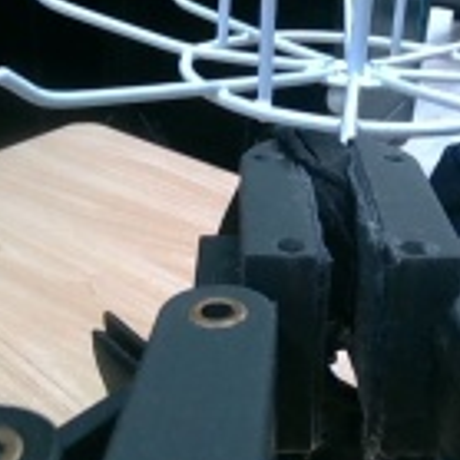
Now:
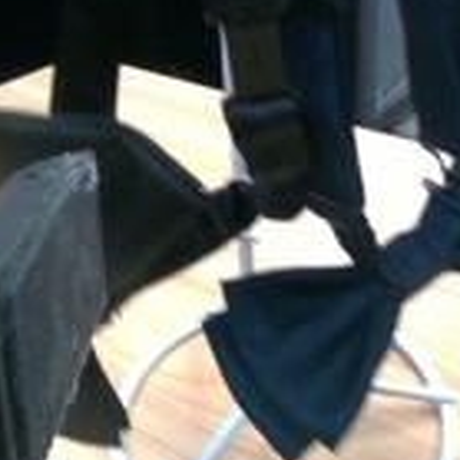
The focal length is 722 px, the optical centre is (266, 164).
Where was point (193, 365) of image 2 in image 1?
out of view
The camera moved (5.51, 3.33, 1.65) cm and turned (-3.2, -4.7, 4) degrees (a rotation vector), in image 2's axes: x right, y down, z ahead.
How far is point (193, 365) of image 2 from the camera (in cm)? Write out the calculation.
Same point in image 1: out of view, so can't triangulate
Depth ≈ 31.9 cm
